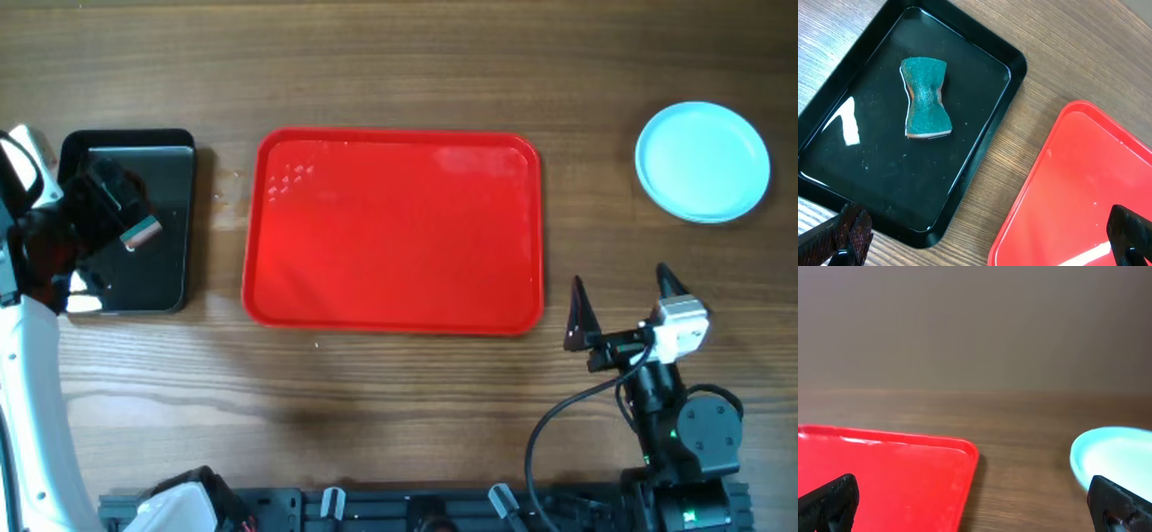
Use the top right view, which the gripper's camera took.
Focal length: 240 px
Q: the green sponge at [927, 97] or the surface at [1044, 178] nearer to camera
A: Closer: the green sponge at [927, 97]
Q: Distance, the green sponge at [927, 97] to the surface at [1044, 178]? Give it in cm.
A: It comes to 19.9 centimetres.
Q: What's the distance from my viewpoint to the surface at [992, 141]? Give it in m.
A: Roughly 0.333 metres.
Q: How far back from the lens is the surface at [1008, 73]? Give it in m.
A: Around 0.346 metres.
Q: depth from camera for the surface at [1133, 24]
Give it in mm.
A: Its depth is about 427 millimetres.
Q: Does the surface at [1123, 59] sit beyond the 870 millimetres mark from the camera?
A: no
